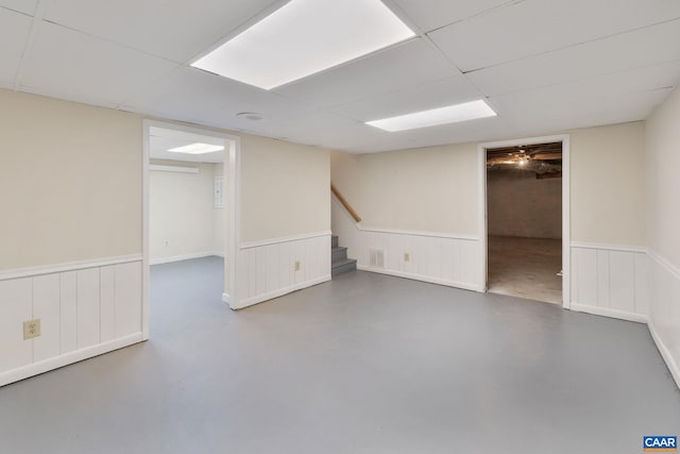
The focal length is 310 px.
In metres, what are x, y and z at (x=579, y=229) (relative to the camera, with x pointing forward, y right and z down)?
(3.58, 2.75, 0.02)

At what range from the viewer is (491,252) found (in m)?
7.70

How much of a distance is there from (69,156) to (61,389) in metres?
1.70

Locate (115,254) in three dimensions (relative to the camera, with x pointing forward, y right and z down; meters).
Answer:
(2.70, -1.95, 0.24)

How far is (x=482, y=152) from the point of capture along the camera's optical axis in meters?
4.29

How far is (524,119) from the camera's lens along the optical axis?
3107mm

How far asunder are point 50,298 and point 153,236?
4062 millimetres

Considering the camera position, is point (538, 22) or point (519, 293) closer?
point (538, 22)

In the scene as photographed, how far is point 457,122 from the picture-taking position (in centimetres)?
325

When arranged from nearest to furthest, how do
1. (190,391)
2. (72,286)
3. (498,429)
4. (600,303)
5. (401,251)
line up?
(498,429), (190,391), (72,286), (600,303), (401,251)

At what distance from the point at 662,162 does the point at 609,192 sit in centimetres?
90

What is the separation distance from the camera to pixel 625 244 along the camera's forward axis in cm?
329

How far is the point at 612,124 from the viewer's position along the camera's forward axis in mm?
3305

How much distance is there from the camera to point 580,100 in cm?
250

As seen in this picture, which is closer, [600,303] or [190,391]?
[190,391]

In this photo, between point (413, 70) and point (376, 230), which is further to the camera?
point (376, 230)

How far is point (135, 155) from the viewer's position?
9.18 ft

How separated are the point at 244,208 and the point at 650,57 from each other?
3.56 metres

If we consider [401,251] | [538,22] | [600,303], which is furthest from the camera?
[401,251]

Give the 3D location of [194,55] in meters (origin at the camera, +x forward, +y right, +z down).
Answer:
(1.69, -0.79, -0.93)

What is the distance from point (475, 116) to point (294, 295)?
3.02m

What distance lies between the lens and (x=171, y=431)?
1.72 m

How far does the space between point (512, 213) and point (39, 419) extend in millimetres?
11778
